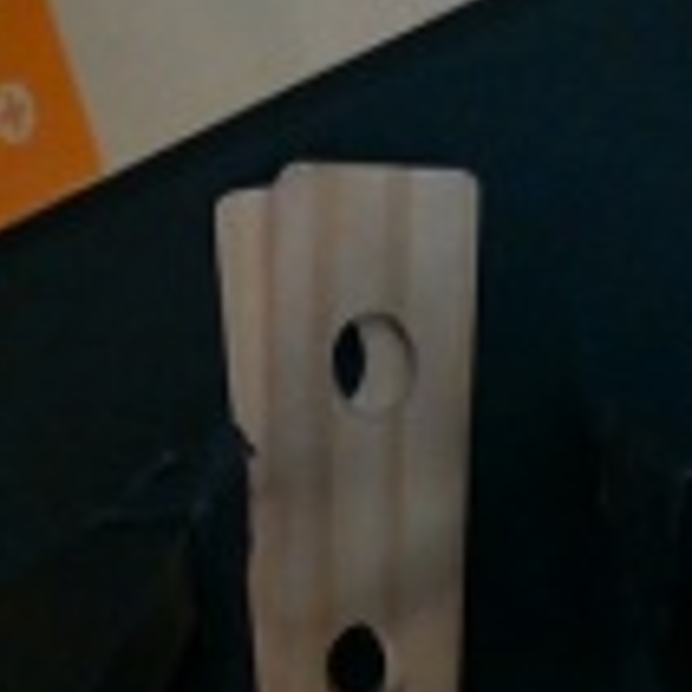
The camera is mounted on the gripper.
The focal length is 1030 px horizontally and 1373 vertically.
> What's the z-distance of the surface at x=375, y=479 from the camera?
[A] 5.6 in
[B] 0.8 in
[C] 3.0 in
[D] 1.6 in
[A]
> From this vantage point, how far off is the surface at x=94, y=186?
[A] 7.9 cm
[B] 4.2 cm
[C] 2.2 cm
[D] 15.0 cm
[D]
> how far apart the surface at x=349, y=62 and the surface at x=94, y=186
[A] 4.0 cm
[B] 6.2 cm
[A]
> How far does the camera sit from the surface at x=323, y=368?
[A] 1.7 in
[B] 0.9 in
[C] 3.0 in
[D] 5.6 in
[D]
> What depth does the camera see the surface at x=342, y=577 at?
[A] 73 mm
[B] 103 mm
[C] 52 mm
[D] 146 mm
[D]
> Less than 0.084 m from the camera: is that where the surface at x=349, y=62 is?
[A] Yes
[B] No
[B]
